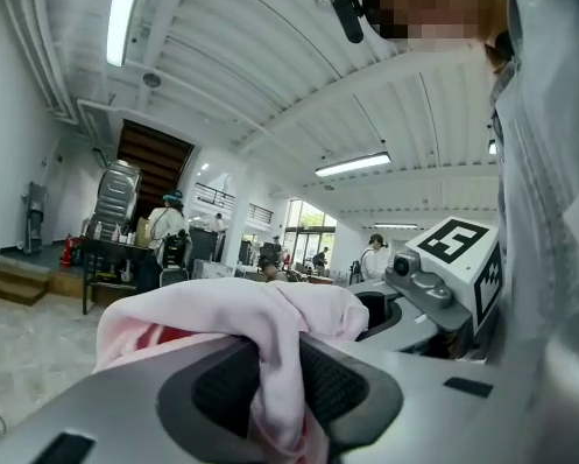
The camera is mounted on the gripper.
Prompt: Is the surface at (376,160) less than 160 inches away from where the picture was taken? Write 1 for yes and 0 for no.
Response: 1

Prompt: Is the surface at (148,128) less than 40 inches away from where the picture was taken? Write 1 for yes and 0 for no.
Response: 0

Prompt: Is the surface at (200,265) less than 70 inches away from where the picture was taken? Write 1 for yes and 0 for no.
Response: 0

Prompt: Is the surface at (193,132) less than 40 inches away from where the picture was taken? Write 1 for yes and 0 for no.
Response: 0

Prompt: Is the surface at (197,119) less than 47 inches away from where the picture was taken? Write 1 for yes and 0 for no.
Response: 0

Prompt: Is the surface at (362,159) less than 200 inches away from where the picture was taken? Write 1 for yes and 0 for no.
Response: 1

